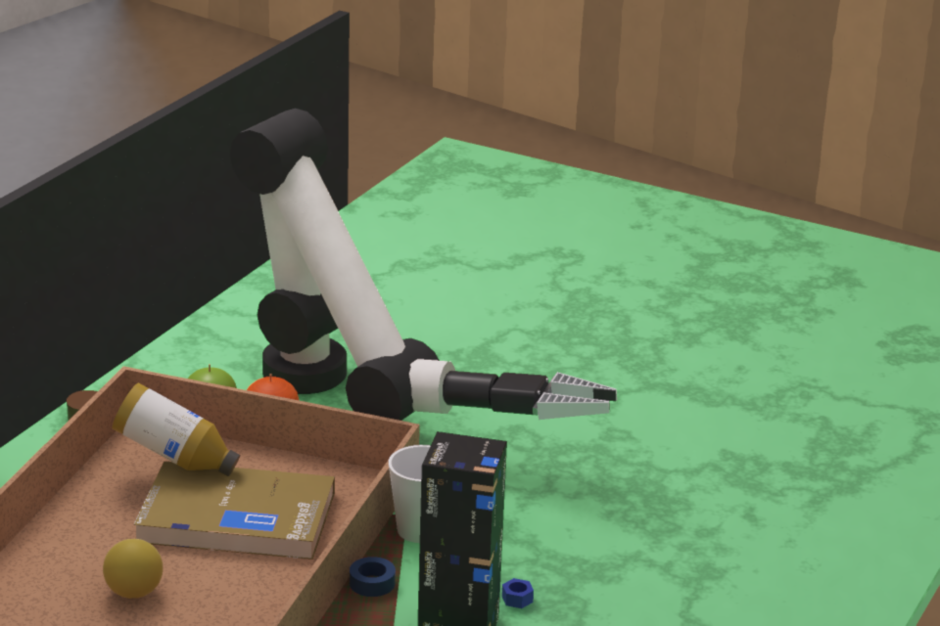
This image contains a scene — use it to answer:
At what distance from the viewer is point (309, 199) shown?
106.96 inches

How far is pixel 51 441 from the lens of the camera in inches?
101.16

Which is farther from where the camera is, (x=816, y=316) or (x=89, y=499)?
(x=816, y=316)

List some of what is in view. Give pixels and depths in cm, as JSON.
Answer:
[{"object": "bottle", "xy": [172, 431], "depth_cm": 256.9}]

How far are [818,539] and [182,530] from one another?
2.472ft

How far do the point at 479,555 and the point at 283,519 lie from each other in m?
0.326

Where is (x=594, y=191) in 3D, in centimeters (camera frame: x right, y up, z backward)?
(20.1, 19.6, -345.8)

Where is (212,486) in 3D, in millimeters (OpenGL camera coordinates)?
(-308, -208, -2579)

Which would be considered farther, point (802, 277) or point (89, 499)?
point (802, 277)

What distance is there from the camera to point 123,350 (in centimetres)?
326.2

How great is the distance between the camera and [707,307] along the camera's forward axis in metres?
3.105

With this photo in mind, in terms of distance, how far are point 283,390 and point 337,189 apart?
1.077 metres

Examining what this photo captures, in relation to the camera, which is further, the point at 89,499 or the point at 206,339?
the point at 206,339

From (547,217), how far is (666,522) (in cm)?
87.5

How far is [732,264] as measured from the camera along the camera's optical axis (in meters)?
3.235

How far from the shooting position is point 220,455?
2.584 meters

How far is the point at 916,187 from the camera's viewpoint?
17.979ft

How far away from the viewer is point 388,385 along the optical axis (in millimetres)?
2641
